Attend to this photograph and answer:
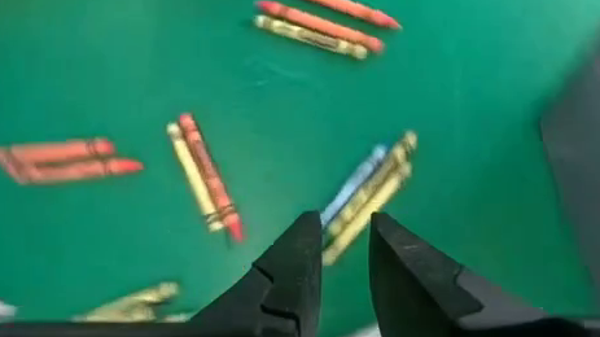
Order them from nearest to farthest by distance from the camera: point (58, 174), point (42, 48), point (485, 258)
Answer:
point (485, 258), point (58, 174), point (42, 48)

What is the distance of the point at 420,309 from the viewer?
71mm

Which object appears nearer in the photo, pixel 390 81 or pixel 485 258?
pixel 485 258

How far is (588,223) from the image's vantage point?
217 millimetres

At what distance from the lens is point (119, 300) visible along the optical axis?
269 millimetres

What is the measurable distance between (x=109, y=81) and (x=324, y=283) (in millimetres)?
204

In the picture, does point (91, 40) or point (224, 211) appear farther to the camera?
point (91, 40)

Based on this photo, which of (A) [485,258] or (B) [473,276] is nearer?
(B) [473,276]

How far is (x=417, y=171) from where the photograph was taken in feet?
0.855

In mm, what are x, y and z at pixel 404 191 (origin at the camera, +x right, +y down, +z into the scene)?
(65, 14, 259)

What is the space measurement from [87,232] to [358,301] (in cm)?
18.1

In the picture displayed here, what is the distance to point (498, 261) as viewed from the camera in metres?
0.244

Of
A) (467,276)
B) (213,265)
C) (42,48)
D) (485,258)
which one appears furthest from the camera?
(42,48)

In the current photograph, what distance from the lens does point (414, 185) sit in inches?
10.21

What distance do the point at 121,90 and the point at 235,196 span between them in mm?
114

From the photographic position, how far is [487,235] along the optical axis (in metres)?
0.248

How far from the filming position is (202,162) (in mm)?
274

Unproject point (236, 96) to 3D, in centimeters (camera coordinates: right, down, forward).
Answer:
(-4.3, -4.9, 28.6)

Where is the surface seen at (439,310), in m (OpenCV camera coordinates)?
(0.021, 0.021, 0.063)

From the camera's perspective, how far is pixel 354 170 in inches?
10.47

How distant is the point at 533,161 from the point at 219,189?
0.642 feet

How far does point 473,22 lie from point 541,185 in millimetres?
115
